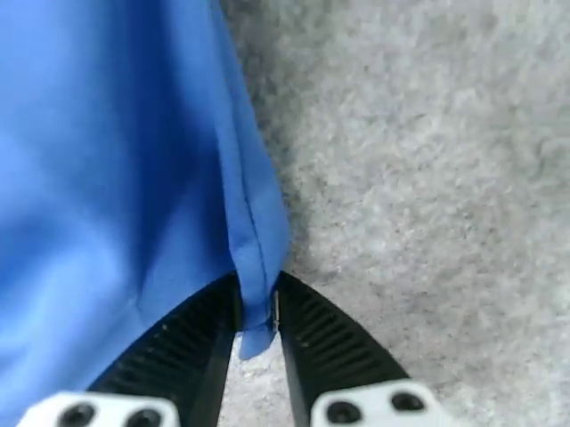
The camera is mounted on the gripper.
- closer one (the spot at 321,355, the spot at 482,302): The spot at 321,355
- the spot at 431,36 range from camera: 99 mm
- the spot at 456,175 observed depth: 112 mm
- distance from the spot at 405,245 to the spot at 15,180: 113 mm
- the spot at 15,180 camera range: 113 mm
